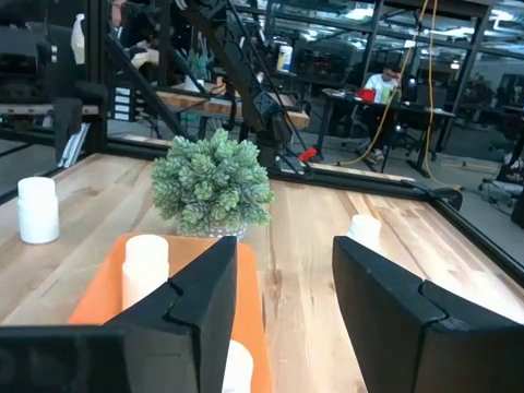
The distance from the gripper fingertips to the bottle at (x=38, y=203) is what? Answer in m. Round it. Number only.
Answer: 0.38
